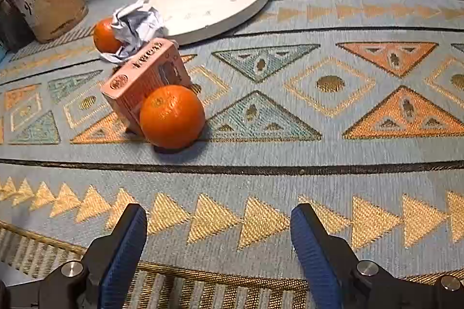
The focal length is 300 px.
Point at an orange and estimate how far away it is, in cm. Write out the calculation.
Position in the image: (171, 112)
Opposite edges: (140, 117), (204, 117)
Apparent size = 204 - 140 = 64 px
True size ≈ 3.8 cm
Depth = focal length * true size / apparent size = 300 * 3.8 / 64 = 17.8 cm
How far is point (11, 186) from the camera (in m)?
0.21
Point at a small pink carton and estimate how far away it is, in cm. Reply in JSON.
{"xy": [157, 64], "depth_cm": 18.8}
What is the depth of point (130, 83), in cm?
17.6
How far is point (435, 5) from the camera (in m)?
0.21
